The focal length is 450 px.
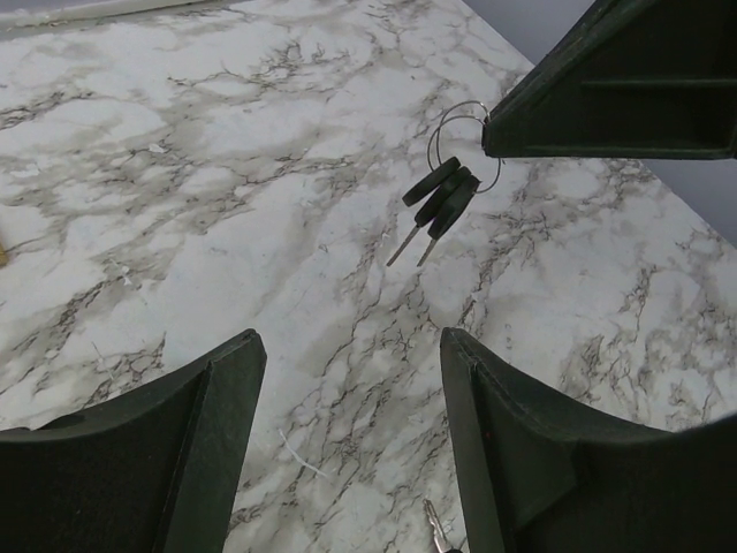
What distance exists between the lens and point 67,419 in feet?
0.253

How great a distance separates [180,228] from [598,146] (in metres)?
0.273

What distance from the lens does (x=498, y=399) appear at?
0.287ft

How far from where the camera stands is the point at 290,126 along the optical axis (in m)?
0.408

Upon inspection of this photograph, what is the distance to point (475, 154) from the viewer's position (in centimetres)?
47.6

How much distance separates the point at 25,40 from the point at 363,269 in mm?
328

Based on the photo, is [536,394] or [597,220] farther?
[597,220]

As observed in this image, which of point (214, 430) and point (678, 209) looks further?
point (678, 209)

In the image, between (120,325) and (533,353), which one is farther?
(533,353)

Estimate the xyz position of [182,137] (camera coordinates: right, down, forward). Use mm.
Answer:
(-154, -117, 363)

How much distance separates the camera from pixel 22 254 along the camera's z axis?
10.96 inches

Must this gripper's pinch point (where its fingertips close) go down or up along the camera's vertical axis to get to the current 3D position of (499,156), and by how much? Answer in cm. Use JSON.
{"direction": "up", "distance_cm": 6.4}

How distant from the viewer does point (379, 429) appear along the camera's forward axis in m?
0.299

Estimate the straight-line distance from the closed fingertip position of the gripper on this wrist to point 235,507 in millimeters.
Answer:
163

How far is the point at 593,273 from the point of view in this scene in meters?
0.447

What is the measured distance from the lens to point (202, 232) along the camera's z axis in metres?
0.327

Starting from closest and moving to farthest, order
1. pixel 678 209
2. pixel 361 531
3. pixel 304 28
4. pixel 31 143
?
1. pixel 361 531
2. pixel 31 143
3. pixel 304 28
4. pixel 678 209

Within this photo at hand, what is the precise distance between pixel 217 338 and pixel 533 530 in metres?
0.256

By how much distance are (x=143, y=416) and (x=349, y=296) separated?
265 millimetres

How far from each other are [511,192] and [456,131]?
0.090m

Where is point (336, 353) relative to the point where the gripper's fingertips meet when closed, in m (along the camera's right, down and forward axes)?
(-0.018, 0.031, 0.166)

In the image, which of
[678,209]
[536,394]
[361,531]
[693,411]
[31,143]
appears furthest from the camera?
[678,209]

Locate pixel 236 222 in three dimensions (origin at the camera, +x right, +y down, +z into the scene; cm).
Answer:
(-10.3, -4.5, 34.0)

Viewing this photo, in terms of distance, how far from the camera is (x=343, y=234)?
1.207 feet

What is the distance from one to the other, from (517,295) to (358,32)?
1.160ft

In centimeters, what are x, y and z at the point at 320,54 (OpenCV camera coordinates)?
(-5.5, -24.1, 47.6)

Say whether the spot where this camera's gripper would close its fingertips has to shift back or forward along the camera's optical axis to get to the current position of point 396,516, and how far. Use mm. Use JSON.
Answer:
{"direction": "forward", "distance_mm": 126}
